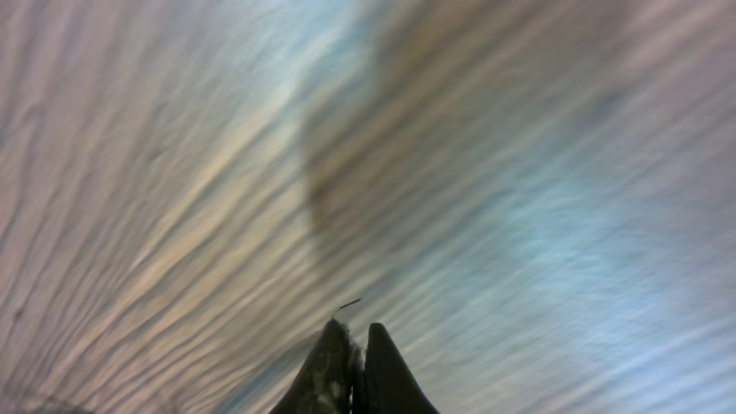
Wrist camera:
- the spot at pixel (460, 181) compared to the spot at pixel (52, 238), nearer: The spot at pixel (460, 181).
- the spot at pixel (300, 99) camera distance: 11.0 centimeters.
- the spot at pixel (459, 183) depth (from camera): 11.7 centimeters.
